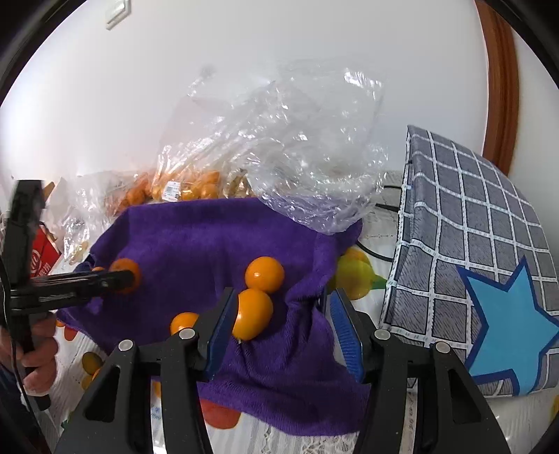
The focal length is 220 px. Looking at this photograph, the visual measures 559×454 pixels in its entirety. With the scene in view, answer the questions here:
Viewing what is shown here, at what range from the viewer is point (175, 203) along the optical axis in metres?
0.28

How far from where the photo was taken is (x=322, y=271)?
0.540 feet

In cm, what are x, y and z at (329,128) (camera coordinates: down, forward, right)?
(-11.8, 20.7, 4.9)

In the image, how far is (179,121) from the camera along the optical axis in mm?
321

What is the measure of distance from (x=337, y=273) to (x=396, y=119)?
1.043ft

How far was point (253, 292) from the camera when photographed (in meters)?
0.16

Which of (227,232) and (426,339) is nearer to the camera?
(426,339)

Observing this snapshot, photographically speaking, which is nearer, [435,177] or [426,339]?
[426,339]

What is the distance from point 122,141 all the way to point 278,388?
0.61 m

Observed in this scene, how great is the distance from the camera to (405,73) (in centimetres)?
25.1

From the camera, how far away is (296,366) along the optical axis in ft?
0.40

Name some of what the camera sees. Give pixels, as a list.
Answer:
- red box (44, 255)
- blue star (507, 325)

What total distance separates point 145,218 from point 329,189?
0.913 feet

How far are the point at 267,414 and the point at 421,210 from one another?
20.9 cm

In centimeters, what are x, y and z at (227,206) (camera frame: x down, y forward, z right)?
(-4.0, 26.3, -7.1)

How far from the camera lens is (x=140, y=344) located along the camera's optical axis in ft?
0.52

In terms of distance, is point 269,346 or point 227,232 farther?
point 227,232

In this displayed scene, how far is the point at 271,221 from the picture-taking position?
246mm
